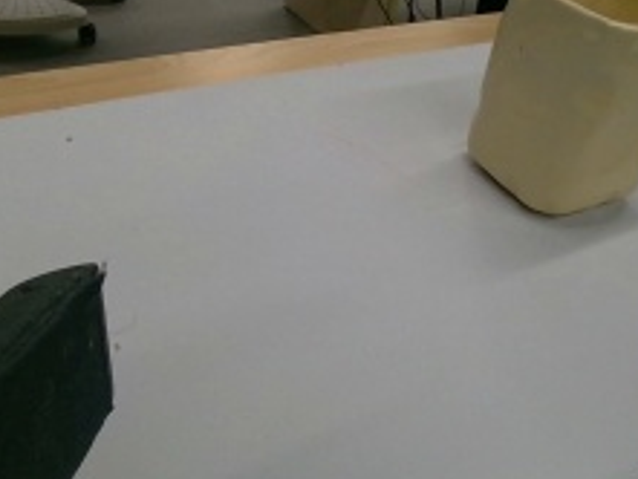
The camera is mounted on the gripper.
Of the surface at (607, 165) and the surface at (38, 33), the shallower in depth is the surface at (607, 165).
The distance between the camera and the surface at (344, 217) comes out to 13 inches.
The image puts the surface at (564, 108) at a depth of 12 inches.
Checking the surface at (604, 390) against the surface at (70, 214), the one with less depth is the surface at (604, 390).
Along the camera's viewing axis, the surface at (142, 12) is 80 inches out.
